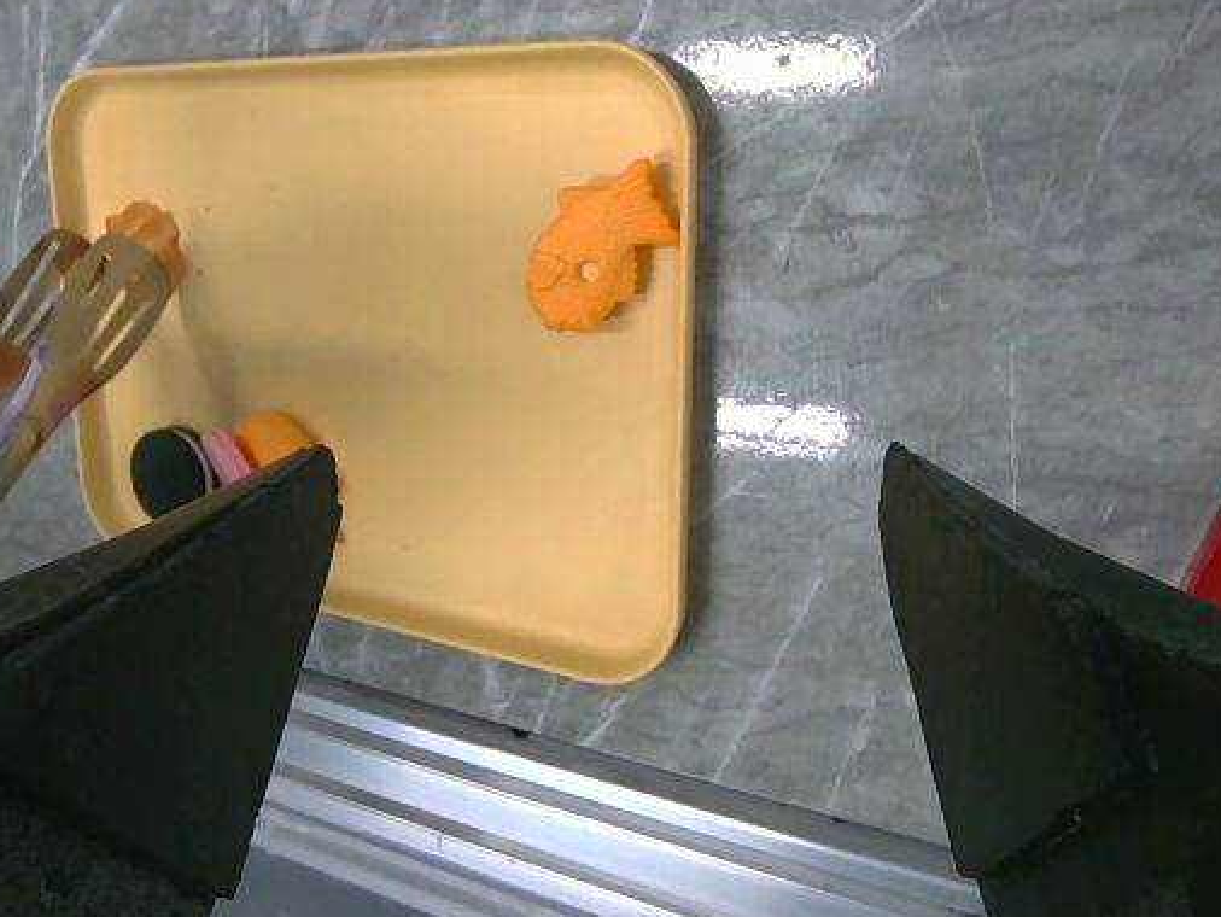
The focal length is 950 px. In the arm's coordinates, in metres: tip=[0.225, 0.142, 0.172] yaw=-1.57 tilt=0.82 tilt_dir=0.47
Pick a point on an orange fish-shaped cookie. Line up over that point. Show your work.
Orange fish-shaped cookie: pixel (582, 271)
Going straight down, the gripper lands at: (856, 339)
Offset right in the image ≈ -0.085 m
Offset up in the image ≈ 0.019 m
Image right, in the arm's axes = (cos(yaw), sin(yaw)) = (cos(-1.57), sin(-1.57)) = (0.001, -1.000)
Image up, in the arm's axes = (-sin(yaw), cos(yaw)) = (1.000, 0.001)
Move = offset right × image right + offset up × image up = -0.085 × (0.001, -1.000) + 0.019 × (1.000, 0.001) = (0.019, 0.085) m
New position = tip + move = (0.225, 0.142) + (0.019, 0.085) = (0.244, 0.227) m
Distance to move = √(0.019² + 0.085²) = 0.087 m
Lined up before the move (within 0.02 m)? 0.087 ≥ 0.02, so no
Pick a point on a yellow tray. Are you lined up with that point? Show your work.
Yellow tray: pixel (363, 203)
Going straight down, the gripper lands at: (856, 339)
Offset right in the image ≈ -0.188 m
Offset up in the image ≈ 0.041 m
Image right, in the arm's axes = (cos(yaw), sin(yaw)) = (cos(-1.57), sin(-1.57)) = (0.001, -1.000)
Image up, in the arm's axes = (-sin(yaw), cos(yaw)) = (1.000, 0.001)
Move = offset right × image right + offset up × image up = -0.188 × (0.001, -1.000) + 0.041 × (1.000, 0.001) = (0.041, 0.188) m
New position = tip + move = (0.225, 0.142) + (0.041, 0.188) = (0.266, 0.330) m
Distance to move = √(0.041² + 0.188²) = 0.192 m
Lined up (within 0.02 m)? 0.192 ≥ 0.02, so no
